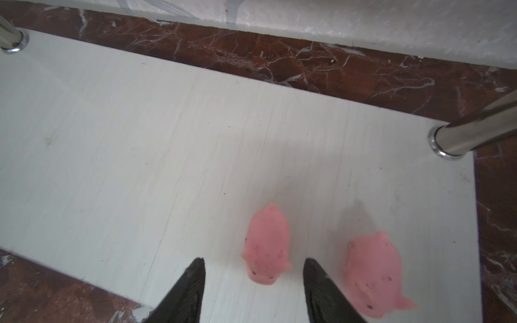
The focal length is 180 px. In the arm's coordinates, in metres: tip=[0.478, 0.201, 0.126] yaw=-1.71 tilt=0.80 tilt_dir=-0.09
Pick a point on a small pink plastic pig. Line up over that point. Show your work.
Small pink plastic pig: pixel (264, 255)
Going straight down, the gripper lands at: (251, 260)
Gap right in the picture ≈ 0.008 m
Gap up in the picture ≈ 0.002 m
Picture right, in the arm's axes = (cos(yaw), sin(yaw)) = (cos(-1.71), sin(-1.71)) = (-0.139, -0.990)
Picture up, in the arm's axes = (-sin(yaw), cos(yaw)) = (0.990, -0.139)
Move = gap right × picture right + gap up × picture up = 0.008 × (-0.139, -0.990) + 0.002 × (0.990, -0.139) = (0.001, -0.008) m
New position = tip + move = (0.478, 0.201) + (0.001, -0.008) = (0.479, 0.193) m
Distance to move = √(0.001² + (-0.008)²) = 0.008 m
Lined up before moving (within 0.02 m)? 0.008 < 0.02, so yes
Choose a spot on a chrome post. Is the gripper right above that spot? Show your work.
Chrome post: pixel (460, 137)
Going straight down, the gripper lands at: (251, 260)
Gap right in the picture ≈ 0.163 m
Gap up in the picture ≈ 0.079 m
Picture right, in the arm's axes = (cos(yaw), sin(yaw)) = (cos(-1.71), sin(-1.71)) = (-0.139, -0.990)
Picture up, in the arm's axes = (-sin(yaw), cos(yaw)) = (0.990, -0.139)
Move = gap right × picture right + gap up × picture up = 0.163 × (-0.139, -0.990) + 0.079 × (0.990, -0.139) = (0.056, -0.172) m
New position = tip + move = (0.478, 0.201) + (0.056, -0.172) = (0.534, 0.029) m
Distance to move = √(0.056² + (-0.172)²) = 0.181 m
Lined up (within 0.02 m)? 0.181 ≥ 0.02, so no
